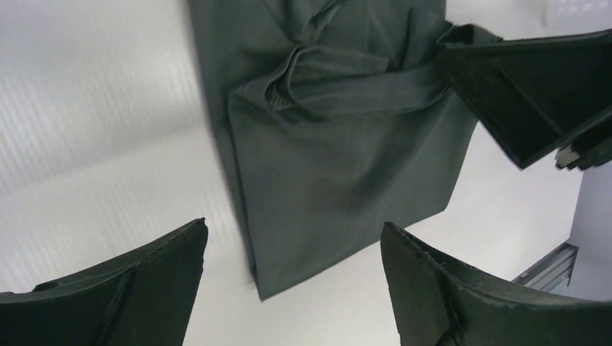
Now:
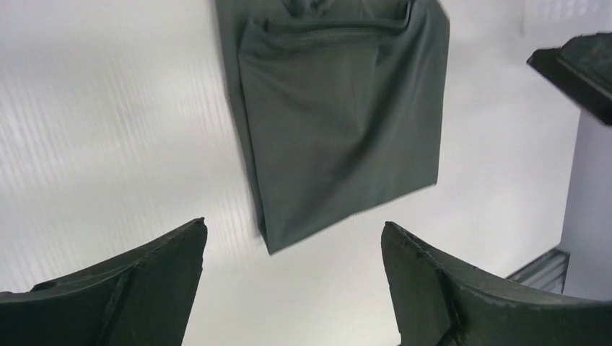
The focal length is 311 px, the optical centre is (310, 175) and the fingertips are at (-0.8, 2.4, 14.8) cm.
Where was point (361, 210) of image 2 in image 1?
[365, 245]
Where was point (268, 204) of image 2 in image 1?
[260, 251]
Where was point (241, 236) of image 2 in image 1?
[229, 284]
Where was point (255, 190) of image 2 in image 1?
[246, 236]
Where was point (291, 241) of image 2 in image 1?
[287, 286]
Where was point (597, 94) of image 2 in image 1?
out of view
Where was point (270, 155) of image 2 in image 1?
[261, 196]
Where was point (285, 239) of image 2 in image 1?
[279, 284]
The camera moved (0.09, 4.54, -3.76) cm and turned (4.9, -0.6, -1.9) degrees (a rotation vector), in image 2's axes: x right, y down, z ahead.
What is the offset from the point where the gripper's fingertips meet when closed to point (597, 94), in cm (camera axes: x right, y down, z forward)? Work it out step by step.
Match in image 1: out of view, so can't triangulate
Estimated depth: about 23.5 cm
Right of the camera: about 22.0 cm
Down from the camera: about -6.2 cm
Offset = (right, down, depth) - fingertips = (22.0, -6.2, 23.5) - (-0.8, 2.4, 14.8) = (22.8, -8.6, 8.7) cm
Would closing now pinch that exact spot? no
